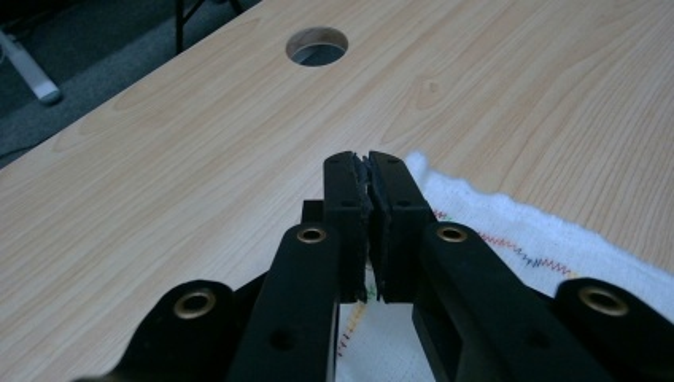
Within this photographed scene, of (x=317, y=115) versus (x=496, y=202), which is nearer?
(x=496, y=202)

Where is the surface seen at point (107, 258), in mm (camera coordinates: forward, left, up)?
(189, 127, -37)

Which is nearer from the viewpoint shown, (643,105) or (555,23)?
(643,105)

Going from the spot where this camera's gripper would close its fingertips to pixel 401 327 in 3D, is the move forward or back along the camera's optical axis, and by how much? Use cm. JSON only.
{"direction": "forward", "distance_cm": 5.0}

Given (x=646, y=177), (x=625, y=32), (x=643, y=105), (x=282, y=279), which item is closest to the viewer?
(x=282, y=279)

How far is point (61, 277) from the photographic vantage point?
0.185m

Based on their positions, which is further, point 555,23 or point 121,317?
point 555,23

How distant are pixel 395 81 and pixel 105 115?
0.690 feet

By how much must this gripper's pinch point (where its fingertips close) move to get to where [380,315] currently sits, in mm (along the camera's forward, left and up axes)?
(53, -11, -57)

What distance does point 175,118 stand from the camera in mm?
242

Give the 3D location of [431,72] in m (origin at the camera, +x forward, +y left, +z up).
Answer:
(0.249, -0.068, 0.086)

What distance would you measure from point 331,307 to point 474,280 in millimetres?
26

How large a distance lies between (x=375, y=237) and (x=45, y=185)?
9.22 inches

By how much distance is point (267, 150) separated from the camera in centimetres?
22.1

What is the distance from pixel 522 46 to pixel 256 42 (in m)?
0.206

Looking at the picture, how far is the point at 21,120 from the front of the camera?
1194mm

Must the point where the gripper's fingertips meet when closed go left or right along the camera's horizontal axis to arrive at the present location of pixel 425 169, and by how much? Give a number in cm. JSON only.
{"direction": "right", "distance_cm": 4.2}

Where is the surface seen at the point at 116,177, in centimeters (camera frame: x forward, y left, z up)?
(21.8, 14.0, 0.9)

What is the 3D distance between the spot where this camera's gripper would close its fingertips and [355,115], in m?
0.132

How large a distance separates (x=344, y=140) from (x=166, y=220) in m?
0.117

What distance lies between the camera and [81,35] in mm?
1434

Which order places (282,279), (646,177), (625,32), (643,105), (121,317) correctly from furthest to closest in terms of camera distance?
(625,32) → (643,105) → (646,177) → (121,317) → (282,279)

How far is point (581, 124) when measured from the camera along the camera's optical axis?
216mm

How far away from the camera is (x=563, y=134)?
21.3cm

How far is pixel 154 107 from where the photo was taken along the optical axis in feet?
0.815

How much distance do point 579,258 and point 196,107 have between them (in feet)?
0.828

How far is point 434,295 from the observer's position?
0.075 m
